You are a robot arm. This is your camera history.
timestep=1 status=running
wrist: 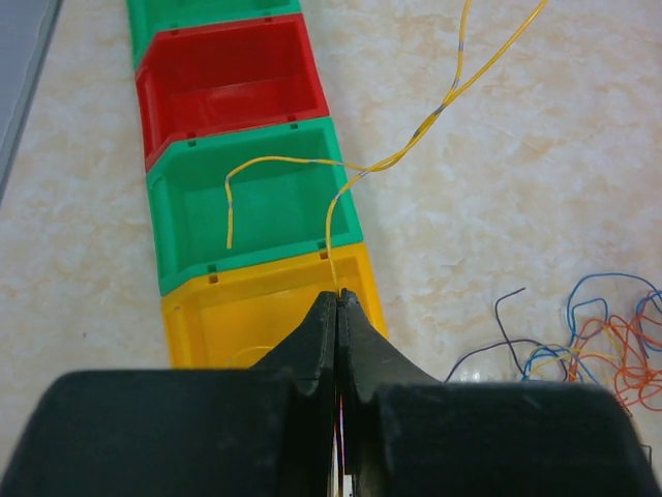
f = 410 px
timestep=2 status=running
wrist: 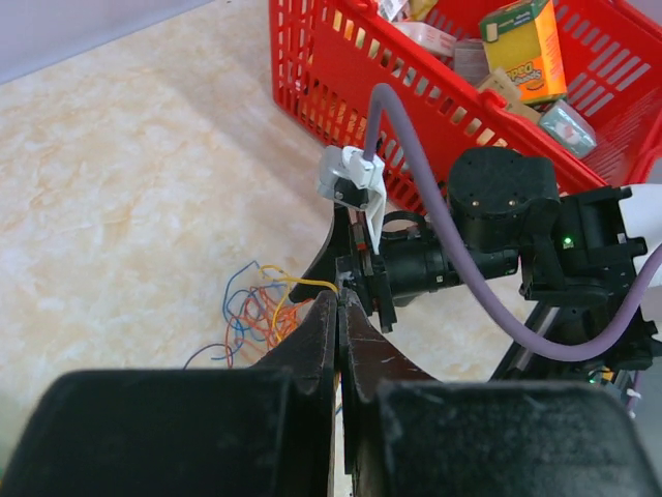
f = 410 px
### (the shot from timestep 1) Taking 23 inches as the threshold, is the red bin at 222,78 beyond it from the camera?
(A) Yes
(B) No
(B)

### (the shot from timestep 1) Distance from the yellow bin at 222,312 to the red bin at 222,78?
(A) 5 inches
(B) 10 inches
(B)

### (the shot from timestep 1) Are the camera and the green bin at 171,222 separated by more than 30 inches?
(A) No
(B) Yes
(A)

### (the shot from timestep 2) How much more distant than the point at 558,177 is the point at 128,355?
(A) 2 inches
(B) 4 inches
(A)

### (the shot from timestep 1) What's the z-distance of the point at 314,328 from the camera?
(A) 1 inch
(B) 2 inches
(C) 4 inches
(C)

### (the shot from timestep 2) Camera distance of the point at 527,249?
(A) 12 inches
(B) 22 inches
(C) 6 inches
(A)

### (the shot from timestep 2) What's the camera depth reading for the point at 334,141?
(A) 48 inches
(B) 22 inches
(B)

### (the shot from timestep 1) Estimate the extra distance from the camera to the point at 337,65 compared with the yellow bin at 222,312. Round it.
4 inches

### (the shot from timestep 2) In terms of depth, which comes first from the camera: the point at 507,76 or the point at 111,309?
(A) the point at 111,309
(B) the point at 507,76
(A)

